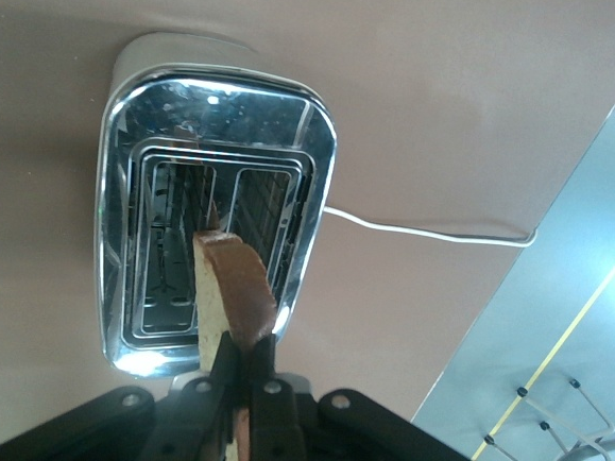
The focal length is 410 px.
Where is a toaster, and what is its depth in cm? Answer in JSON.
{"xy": [137, 142], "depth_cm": 23.9}
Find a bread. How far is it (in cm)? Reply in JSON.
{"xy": [233, 297], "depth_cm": 15.1}
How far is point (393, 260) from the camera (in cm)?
61.4
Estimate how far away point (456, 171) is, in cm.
56.8
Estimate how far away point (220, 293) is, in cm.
15.2
